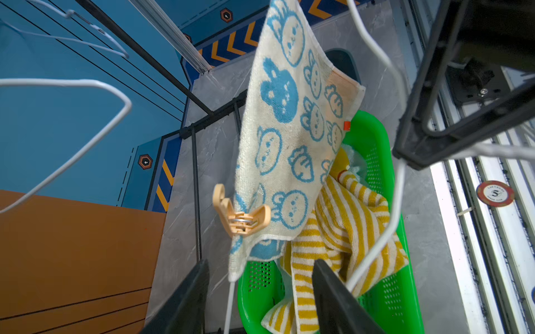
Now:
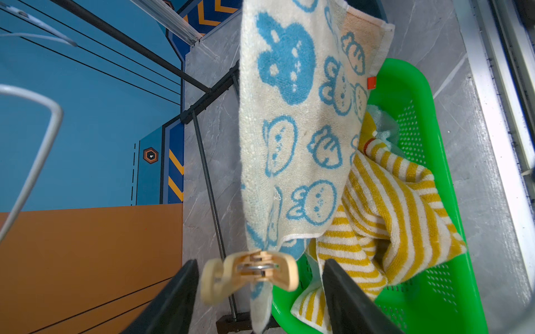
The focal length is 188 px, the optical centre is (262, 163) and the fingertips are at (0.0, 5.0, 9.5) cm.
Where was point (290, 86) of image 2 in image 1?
[281, 108]
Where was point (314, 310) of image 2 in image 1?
[283, 321]
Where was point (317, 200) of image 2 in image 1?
[292, 206]
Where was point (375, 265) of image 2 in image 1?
[340, 277]
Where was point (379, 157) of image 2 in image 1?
[348, 185]
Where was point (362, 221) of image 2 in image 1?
[331, 234]
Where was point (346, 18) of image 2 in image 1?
[331, 74]
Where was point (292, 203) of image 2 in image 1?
[272, 205]
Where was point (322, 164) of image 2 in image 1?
[298, 177]
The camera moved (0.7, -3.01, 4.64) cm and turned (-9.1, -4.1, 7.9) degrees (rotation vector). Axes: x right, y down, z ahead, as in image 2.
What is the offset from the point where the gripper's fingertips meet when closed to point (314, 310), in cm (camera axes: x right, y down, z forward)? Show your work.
Same point in image 1: (283, 321)
Lens distortion: small
With the camera's turn undone = (283, 321) rotated by (9.1, 4.1, -7.9) degrees = (311, 273)
Disparity in y = 273 - 310 = -37 px
Pixels from centre = 273 - 163 = 110 px
Depth = (focal length × move down - pixels from centre × move ahead) / disparity = (188 × (-3.01) - 110 × 4.64) / (-37) = (-565.88 - 510.4) / (-37) = -1076.28 / (-37) = 29.1 cm
Right of the camera ≈ 8.2 cm
Down from the camera ≈ 21.3 cm
From the fingertips = (right, down, depth) - fingertips = (8.2, 21.3, 29.1) - (0.0, 5.0, 9.5) = (8.2, 16.3, 19.6) cm
Between the fingers? no
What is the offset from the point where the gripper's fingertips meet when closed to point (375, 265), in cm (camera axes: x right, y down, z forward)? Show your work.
Same point in image 1: (340, 277)
Lens distortion: small
With the camera's turn undone = (340, 277) rotated by (9.1, 4.1, -7.9) degrees = (362, 231)
Disparity in y = 231 - 265 = -34 px
Pixels from centre = 231 - 163 = 68 px
Depth = (focal length × move down - pixels from centre × move ahead) / disparity = (188 × (-3.01) - 68 × 4.64) / (-34) = (-565.88 - 315.52) / (-34) = -881.4 / (-34) = 25.9 cm
Right of the camera ≈ 15.7 cm
Down from the camera ≈ 13.2 cm
From the fingertips = (right, down, depth) - fingertips = (15.7, 13.2, 25.9) - (0.0, 5.0, 9.5) = (15.7, 8.2, 16.4) cm
Between the fingers? no
